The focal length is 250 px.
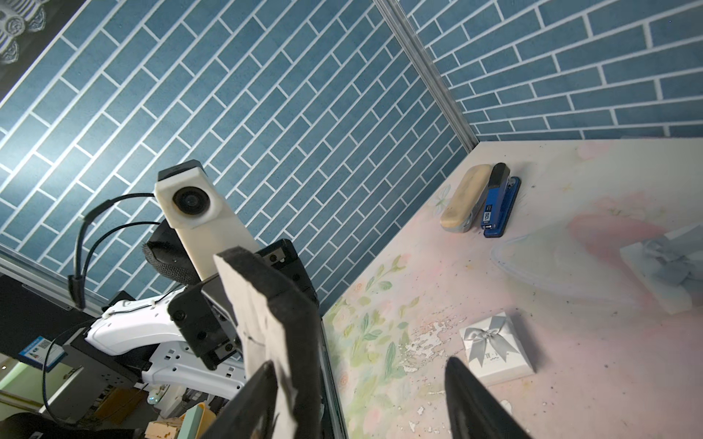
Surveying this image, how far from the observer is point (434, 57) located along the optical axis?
66.9 cm

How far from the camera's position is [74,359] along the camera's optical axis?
354mm

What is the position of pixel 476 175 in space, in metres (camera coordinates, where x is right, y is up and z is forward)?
(0.284, 0.112, 0.576)

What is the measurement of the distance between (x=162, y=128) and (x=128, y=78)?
10.2cm

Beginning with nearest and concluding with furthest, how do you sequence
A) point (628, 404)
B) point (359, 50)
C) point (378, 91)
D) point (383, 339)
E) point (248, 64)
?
point (628, 404)
point (383, 339)
point (248, 64)
point (359, 50)
point (378, 91)

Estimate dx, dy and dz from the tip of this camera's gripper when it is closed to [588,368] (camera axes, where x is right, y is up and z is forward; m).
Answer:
(0.276, -0.104, 0.196)

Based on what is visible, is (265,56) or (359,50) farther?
(359,50)

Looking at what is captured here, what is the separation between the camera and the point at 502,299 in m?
0.41

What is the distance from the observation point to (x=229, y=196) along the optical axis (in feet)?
2.12

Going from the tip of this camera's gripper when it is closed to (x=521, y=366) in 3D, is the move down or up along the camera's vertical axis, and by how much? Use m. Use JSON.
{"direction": "down", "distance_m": 0.113}

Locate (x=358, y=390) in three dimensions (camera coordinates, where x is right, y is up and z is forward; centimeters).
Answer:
(0.7, -30.9, 50.3)

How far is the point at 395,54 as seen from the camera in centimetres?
67.3

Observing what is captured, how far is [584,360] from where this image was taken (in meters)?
0.30

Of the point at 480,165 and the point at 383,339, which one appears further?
the point at 480,165

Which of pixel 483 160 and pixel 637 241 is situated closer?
pixel 637 241

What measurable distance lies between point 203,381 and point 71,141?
55.5 centimetres

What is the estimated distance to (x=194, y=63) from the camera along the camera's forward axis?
1.811 feet

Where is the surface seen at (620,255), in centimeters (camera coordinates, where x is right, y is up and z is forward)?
(36.3, -3.5, 33.7)

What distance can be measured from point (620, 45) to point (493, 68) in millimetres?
224

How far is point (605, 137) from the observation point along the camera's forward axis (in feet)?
1.56

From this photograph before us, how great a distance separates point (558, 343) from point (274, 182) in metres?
0.65

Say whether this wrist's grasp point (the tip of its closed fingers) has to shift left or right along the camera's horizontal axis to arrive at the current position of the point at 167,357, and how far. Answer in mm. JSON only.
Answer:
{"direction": "left", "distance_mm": 301}

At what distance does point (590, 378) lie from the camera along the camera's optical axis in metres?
0.28

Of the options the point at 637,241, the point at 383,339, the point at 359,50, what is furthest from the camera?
the point at 359,50

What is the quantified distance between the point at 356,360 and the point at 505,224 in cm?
41.6

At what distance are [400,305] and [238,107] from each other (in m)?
0.59

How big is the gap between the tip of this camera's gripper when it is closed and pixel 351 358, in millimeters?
529
